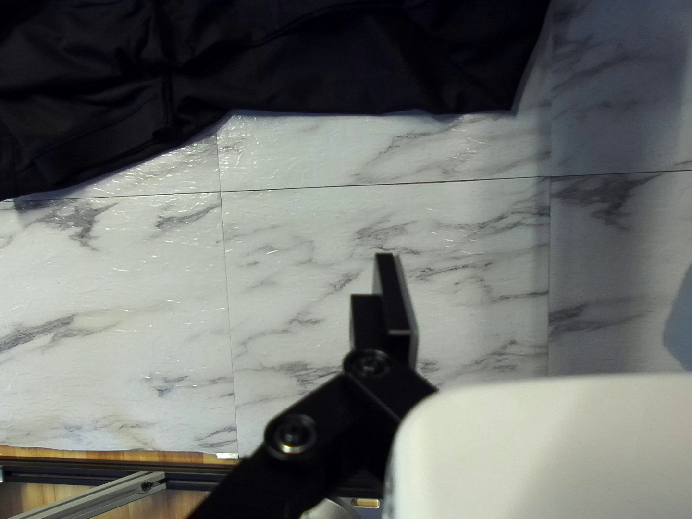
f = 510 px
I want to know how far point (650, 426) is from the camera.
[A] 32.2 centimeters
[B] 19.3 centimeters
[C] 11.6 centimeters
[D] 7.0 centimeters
D
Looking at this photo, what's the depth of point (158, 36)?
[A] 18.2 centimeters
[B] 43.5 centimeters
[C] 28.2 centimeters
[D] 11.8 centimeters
B
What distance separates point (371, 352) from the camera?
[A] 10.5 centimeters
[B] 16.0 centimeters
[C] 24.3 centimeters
A
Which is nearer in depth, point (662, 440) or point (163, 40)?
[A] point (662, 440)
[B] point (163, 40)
A
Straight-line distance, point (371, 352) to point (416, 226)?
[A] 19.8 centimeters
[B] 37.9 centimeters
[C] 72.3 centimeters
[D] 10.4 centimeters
B
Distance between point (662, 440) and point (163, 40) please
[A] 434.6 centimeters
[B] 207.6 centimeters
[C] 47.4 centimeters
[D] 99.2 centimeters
C
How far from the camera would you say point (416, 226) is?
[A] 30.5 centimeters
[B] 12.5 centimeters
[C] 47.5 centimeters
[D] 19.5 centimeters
C
